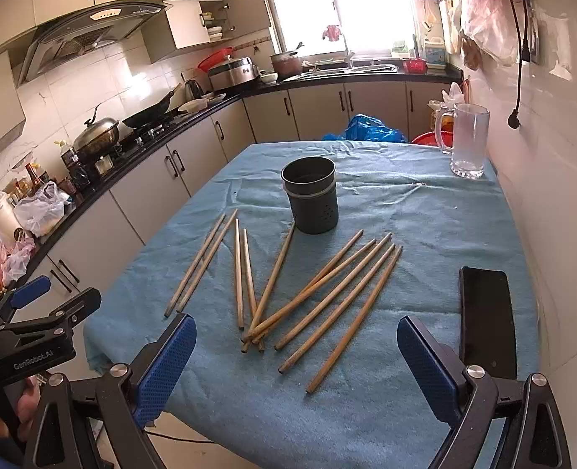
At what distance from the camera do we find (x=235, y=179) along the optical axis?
629mm

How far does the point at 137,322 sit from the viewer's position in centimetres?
35.0

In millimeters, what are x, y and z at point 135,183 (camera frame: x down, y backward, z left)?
(-242, -1021, 709)

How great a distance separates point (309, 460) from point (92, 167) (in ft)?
4.341

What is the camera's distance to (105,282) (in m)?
0.915

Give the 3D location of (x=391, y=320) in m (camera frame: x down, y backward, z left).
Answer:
(0.101, -0.275, -0.121)

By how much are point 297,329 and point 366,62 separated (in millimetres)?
1951

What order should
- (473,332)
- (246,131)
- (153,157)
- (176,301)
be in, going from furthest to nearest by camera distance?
(246,131)
(153,157)
(176,301)
(473,332)

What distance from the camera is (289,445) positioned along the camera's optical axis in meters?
0.188

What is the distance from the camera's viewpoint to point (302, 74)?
1717mm

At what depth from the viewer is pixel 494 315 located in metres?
0.225

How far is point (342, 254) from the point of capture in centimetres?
36.9

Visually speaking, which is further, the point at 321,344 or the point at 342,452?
the point at 321,344

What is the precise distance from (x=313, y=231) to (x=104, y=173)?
3.521ft

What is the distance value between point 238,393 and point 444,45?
2.026 metres

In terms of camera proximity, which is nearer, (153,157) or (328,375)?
(328,375)

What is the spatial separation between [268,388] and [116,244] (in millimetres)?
1046

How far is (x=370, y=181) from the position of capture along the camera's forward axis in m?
0.499

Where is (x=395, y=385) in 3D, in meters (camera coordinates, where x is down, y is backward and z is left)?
(0.156, -0.216, -0.110)

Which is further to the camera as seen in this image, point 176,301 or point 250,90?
point 250,90

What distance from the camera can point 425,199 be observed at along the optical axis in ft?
1.384

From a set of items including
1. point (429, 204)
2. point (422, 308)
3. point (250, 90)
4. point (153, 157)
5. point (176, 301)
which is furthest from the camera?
point (250, 90)

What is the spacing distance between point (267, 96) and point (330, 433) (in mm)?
1791
